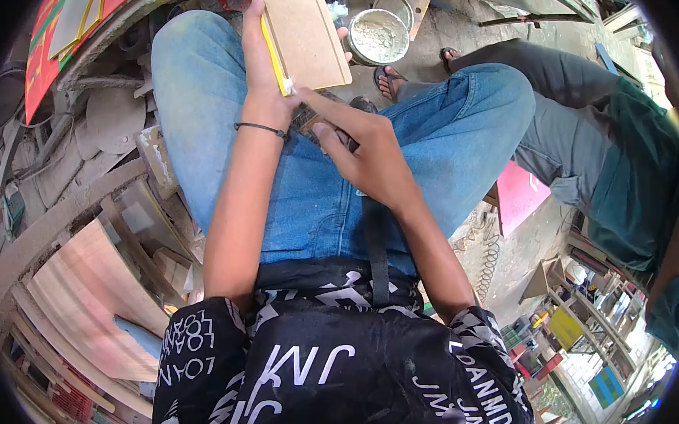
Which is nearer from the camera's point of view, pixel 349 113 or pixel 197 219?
pixel 349 113

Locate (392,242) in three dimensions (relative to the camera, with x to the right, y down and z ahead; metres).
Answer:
(0.070, 0.040, 0.310)

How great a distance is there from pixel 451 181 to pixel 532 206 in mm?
542

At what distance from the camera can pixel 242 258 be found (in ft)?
0.808

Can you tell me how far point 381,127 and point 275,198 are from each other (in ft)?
0.500

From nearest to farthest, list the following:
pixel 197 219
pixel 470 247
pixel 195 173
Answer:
1. pixel 195 173
2. pixel 197 219
3. pixel 470 247

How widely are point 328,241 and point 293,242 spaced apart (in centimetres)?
4.7

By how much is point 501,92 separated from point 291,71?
26.1 cm

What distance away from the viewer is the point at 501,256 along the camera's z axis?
1.424m

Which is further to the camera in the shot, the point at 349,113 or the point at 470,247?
the point at 470,247

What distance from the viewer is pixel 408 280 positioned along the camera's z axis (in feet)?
1.104

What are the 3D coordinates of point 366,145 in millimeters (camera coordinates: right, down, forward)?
(24, -58, 202)

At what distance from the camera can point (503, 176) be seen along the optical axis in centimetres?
49.7

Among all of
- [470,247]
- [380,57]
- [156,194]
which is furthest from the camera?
[470,247]

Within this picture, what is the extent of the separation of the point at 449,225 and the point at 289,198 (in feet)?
0.729

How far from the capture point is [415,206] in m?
0.242

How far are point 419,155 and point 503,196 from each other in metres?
0.398

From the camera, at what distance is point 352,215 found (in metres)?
0.301

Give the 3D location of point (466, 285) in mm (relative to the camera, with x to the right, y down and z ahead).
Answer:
(185, 106, 301)

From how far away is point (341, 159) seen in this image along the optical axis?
0.712 ft

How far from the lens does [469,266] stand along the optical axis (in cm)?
137.1

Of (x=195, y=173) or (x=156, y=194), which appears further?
(x=156, y=194)

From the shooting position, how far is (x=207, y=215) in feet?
0.852
